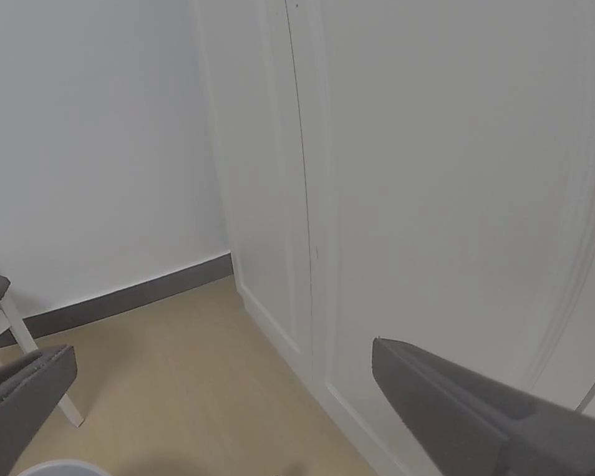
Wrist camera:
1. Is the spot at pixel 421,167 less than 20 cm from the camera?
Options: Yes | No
No
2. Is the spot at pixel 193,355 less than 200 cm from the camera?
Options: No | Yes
Yes
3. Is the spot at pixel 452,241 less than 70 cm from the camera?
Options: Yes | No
Yes
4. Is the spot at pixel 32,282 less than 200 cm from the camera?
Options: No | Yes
Yes
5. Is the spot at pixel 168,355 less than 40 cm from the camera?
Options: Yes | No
No
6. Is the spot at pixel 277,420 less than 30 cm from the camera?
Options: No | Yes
No
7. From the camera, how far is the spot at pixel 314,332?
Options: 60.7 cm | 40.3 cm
60.7 cm
